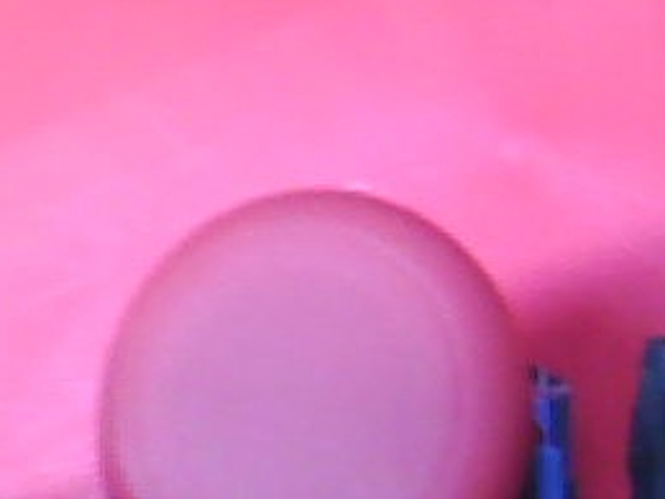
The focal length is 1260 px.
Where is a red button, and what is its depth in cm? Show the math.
Pixel: (315, 395)
Edge pixels: (103, 418), (528, 418)
Span in pixels = 528 - 103 = 425 px
True span ≈ 3.7 cm
Distance from the camera = focal length * true span / span in pixels = 1260 * 3.7 / 425 = 11.0 cm
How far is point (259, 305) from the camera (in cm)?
11.2
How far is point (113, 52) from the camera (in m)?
0.22
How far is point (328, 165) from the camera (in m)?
0.20
